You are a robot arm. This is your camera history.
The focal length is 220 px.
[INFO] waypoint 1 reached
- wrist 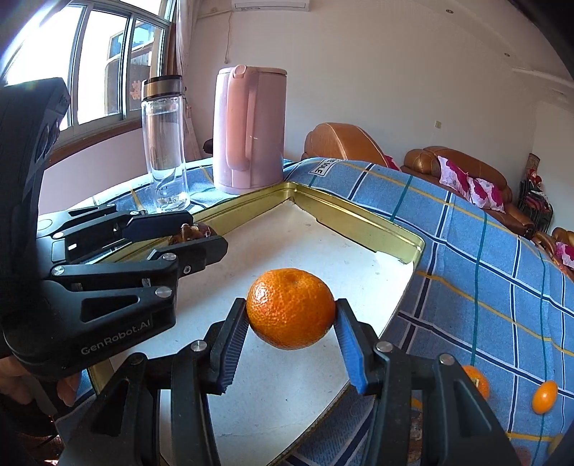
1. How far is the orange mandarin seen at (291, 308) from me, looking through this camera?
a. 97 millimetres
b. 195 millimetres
a
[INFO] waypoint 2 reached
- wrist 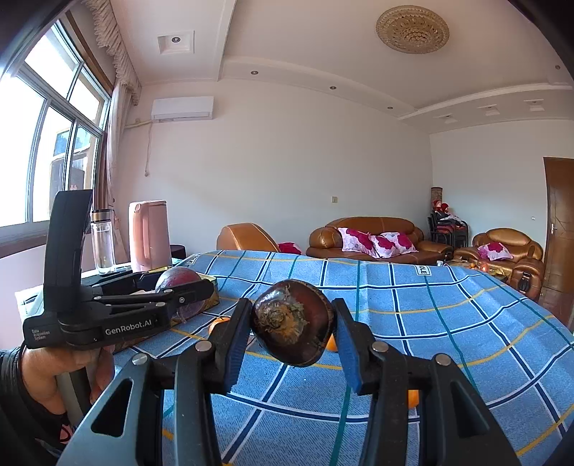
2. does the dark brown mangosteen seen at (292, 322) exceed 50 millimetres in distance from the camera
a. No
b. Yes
b
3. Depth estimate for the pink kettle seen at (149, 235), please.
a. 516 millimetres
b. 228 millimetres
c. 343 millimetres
a
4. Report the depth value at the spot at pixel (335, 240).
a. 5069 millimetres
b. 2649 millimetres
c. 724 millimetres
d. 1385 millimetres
b
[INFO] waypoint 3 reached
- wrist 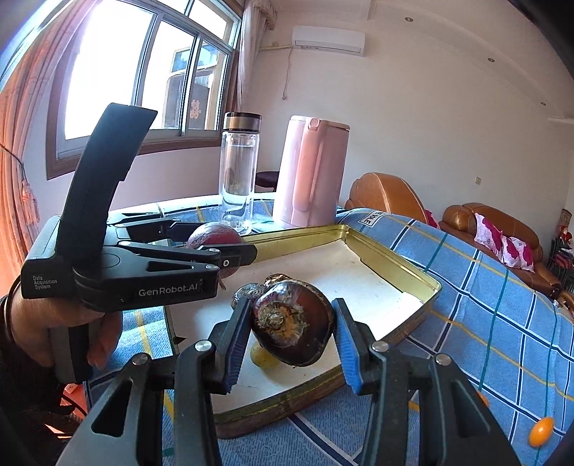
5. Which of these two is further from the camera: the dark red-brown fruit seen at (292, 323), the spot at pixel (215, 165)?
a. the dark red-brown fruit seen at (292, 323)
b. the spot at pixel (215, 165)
b
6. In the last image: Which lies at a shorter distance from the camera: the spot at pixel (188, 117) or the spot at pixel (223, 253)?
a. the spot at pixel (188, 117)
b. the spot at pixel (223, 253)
b
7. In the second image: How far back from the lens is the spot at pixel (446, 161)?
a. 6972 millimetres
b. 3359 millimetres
b
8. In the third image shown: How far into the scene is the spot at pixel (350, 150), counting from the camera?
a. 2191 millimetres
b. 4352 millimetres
a
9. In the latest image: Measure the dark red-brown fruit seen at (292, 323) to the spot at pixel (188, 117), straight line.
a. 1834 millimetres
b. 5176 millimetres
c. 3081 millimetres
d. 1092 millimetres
a
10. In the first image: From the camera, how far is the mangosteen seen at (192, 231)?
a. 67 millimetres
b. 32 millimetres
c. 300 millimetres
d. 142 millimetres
d
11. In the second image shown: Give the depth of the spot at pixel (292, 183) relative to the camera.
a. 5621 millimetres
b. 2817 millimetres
b
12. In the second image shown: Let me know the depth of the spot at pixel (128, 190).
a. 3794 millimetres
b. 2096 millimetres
b
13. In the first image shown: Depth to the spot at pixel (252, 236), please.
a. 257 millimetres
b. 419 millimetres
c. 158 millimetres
a
